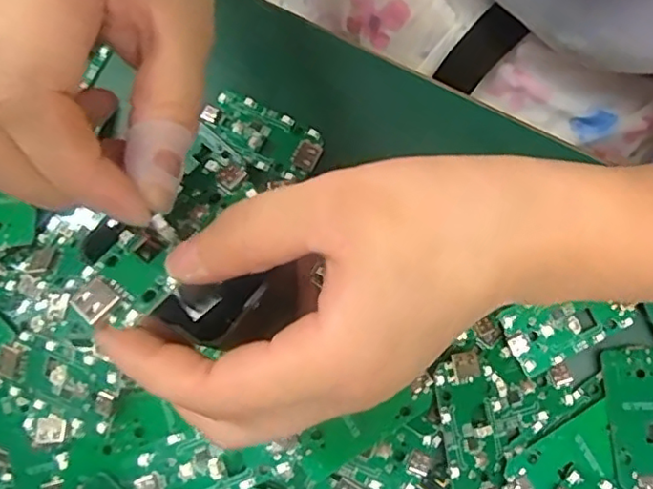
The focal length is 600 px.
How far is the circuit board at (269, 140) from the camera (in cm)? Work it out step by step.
Endpoints: (202, 113), (319, 162)
Actual span ~ 6.3 cm
Span in the image = sqrt((319 - 202)**2 + (162 - 113)**2) = 127 px
Depth = focal length * actual span / span in the image = 600 * 6.3 / 127 = 29.8 cm
